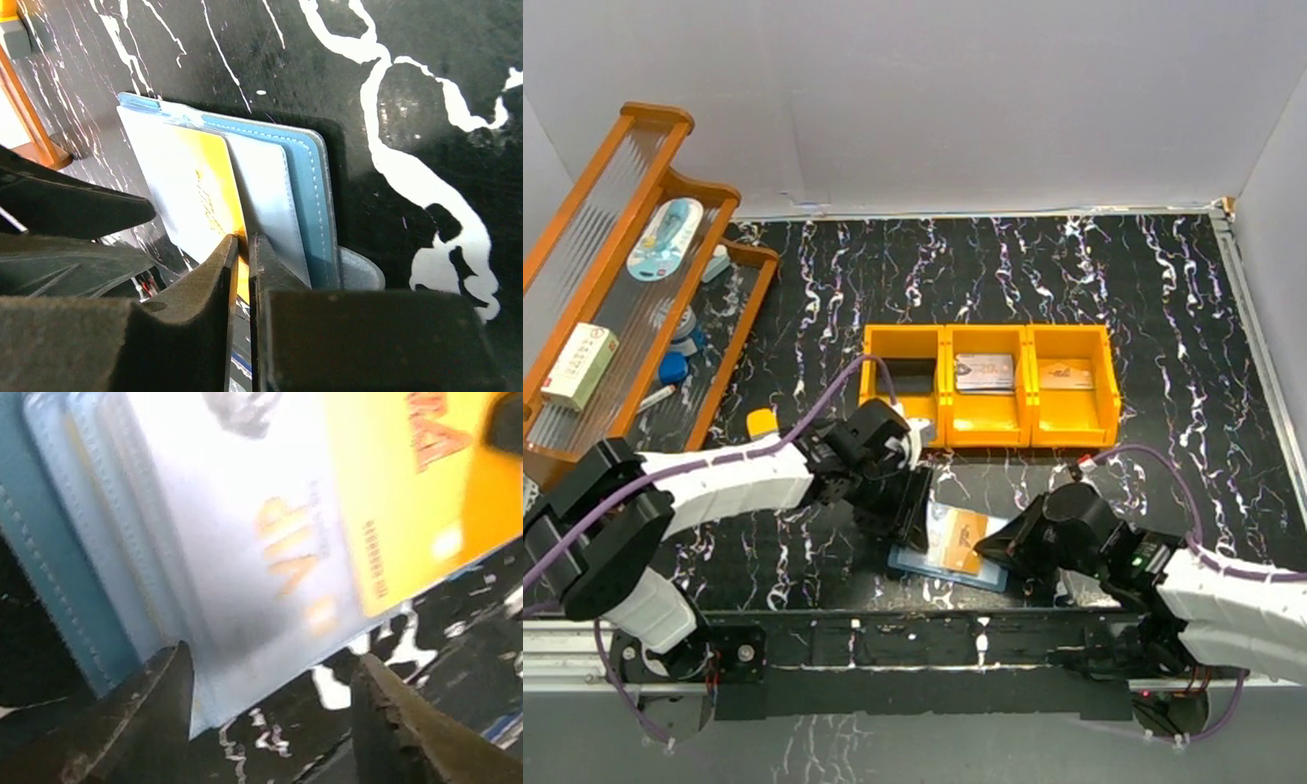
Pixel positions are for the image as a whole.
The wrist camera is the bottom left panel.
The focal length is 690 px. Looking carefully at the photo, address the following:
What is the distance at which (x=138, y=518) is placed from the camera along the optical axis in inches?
5.25

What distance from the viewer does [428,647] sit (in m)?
0.221

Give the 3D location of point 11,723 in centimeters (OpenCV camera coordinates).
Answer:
(-5.5, 3.0, 15.3)

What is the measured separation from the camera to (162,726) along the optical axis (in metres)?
0.114

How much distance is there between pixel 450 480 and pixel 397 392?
3.2 centimetres

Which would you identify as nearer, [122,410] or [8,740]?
[122,410]

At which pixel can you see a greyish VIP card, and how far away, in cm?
[251, 522], 14.4 cm

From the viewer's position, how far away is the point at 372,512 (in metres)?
0.160

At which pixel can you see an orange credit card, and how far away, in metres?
[410,411], 0.151 metres

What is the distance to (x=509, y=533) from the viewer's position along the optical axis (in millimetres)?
192

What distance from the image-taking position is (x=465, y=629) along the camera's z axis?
22.7cm

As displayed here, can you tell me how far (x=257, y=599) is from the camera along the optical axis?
0.510 feet

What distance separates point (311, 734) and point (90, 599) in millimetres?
98

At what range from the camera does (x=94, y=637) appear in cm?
14.6

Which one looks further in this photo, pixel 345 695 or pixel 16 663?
pixel 345 695

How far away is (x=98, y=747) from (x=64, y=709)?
7.4 centimetres

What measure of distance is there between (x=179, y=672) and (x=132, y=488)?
0.120 feet

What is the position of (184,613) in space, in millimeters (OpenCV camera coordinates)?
(-17, 6, 149)

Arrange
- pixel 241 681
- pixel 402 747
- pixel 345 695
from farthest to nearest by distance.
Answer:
pixel 345 695, pixel 241 681, pixel 402 747
